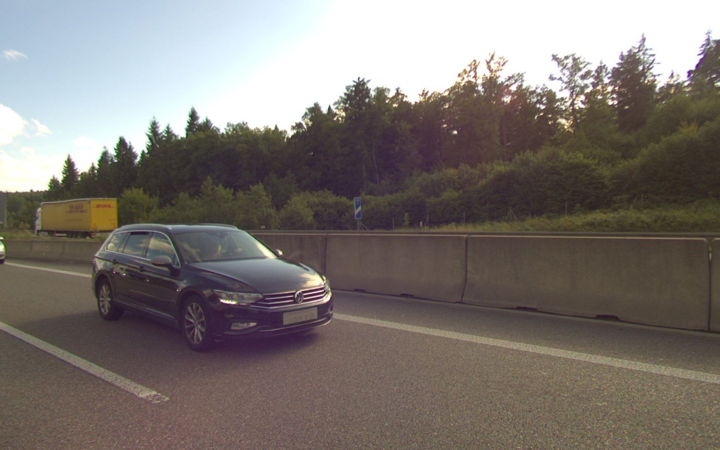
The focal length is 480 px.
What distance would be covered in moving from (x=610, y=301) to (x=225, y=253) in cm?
572

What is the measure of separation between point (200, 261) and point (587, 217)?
27214 millimetres

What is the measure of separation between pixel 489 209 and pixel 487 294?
3315 cm

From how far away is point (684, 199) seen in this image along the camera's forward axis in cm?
3041

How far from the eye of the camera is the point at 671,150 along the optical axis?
1207 inches

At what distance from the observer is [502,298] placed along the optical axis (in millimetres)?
7931

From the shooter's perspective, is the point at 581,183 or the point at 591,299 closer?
the point at 591,299

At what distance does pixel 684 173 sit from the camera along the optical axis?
29781 mm

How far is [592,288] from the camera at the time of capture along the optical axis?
719cm

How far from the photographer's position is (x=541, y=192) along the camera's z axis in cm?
3609

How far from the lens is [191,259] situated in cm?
733

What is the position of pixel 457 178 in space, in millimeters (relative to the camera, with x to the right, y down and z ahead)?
(9388, -4407, 45896)

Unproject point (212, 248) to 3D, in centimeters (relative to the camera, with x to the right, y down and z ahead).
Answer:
(-216, 33, 696)

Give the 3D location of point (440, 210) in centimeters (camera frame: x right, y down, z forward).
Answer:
(708, -119, 4160)

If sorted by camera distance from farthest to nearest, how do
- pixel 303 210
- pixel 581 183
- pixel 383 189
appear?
pixel 383 189 → pixel 303 210 → pixel 581 183

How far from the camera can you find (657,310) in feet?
21.4

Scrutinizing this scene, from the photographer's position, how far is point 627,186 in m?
32.9

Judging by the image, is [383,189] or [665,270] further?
[383,189]

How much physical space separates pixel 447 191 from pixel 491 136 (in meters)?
35.5

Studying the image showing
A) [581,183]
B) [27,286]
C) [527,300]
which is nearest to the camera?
[527,300]

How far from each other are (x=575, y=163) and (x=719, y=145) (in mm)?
8260

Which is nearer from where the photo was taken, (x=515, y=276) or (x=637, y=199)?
(x=515, y=276)

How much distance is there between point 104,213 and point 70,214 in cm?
700
